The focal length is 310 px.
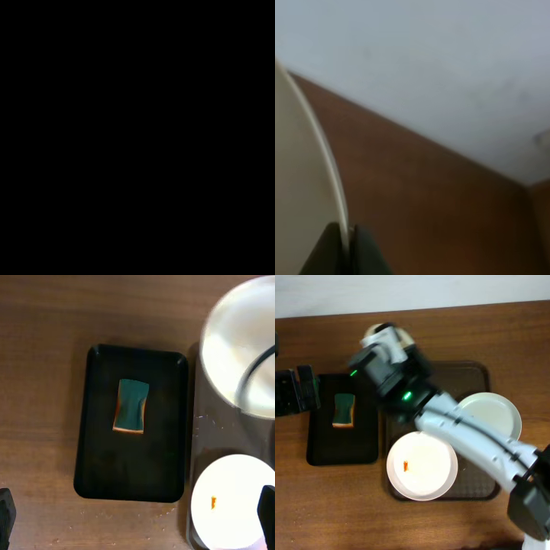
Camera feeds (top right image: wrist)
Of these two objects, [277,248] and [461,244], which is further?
[461,244]

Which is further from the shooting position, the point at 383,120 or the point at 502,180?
the point at 502,180

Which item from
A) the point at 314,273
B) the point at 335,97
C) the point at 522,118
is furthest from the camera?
the point at 522,118

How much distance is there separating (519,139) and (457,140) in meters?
0.127

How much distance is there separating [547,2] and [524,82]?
0.487 ft

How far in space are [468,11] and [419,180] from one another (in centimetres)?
28.9

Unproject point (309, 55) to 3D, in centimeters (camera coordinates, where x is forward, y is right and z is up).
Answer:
(43.9, -15.2, 12.2)

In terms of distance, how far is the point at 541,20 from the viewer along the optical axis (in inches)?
17.51

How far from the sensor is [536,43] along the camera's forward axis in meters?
0.476

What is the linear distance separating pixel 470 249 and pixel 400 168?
195 mm

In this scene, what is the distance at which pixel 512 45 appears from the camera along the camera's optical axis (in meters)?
0.474

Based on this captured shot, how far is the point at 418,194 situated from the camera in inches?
21.59

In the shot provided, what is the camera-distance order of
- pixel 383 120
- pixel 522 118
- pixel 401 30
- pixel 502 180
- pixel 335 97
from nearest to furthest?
1. pixel 401 30
2. pixel 335 97
3. pixel 383 120
4. pixel 522 118
5. pixel 502 180

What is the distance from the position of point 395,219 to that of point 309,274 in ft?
1.404

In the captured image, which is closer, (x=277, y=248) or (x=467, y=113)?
(x=277, y=248)

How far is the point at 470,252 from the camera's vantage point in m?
0.587

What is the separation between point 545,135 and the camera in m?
0.689

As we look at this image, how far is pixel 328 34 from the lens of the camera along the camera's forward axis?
0.411m

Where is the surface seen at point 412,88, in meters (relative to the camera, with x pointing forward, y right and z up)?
(0.530, -0.003, 0.083)

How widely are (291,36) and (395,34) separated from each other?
14.5cm

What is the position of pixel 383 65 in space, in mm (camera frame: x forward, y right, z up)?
(477, -46, 111)

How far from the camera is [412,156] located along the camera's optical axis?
58.3 centimetres

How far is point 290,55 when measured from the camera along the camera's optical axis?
17.06 inches
